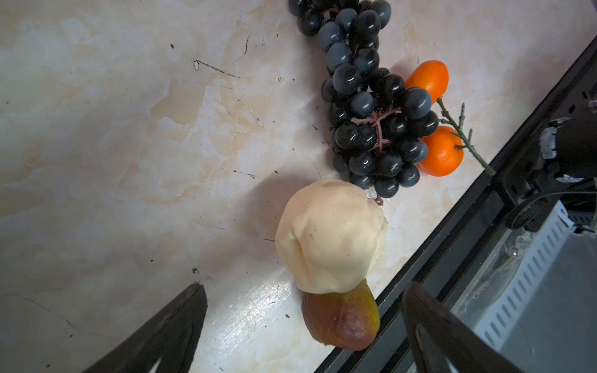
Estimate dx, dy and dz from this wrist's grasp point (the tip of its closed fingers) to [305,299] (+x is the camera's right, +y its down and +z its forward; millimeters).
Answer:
(3, 31, 57)

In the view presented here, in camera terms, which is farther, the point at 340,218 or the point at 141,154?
the point at 141,154

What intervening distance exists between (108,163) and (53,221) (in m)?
0.044

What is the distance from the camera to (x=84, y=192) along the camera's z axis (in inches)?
5.40

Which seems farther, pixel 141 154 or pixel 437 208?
pixel 437 208

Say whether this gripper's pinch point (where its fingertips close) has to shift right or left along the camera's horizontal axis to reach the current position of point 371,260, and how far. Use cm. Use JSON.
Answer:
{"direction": "right", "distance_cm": 4.1}

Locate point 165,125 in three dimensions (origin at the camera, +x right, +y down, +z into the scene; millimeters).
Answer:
(-99, -37, 153)

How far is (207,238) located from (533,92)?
15.92 inches

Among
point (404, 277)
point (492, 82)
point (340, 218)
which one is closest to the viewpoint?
point (340, 218)

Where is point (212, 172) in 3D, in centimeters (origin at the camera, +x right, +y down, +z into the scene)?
(-6.7, -0.5, 15.8)

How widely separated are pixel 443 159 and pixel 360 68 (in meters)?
0.109

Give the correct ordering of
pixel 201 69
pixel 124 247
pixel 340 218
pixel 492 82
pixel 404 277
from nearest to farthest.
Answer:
1. pixel 340 218
2. pixel 124 247
3. pixel 201 69
4. pixel 404 277
5. pixel 492 82

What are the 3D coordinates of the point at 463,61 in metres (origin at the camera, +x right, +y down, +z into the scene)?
(0.184, -0.125, 0.236)

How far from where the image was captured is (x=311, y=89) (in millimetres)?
185

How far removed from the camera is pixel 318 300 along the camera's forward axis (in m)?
0.138

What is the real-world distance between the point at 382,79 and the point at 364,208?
0.303 ft

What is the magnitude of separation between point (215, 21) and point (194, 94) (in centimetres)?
6.0

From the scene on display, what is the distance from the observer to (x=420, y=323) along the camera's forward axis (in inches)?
3.24

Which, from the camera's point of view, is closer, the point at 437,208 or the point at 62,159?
the point at 62,159

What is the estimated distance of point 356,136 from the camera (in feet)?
0.475

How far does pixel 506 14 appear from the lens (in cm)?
26.2

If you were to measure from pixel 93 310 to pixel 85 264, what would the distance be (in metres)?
0.028

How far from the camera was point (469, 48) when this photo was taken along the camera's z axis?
9.46 inches

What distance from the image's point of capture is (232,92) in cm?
16.7

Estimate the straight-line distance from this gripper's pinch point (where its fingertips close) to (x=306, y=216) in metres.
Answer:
0.038

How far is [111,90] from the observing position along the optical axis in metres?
0.145

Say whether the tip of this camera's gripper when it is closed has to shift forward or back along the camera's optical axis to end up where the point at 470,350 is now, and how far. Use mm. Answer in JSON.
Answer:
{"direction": "back", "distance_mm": 35}
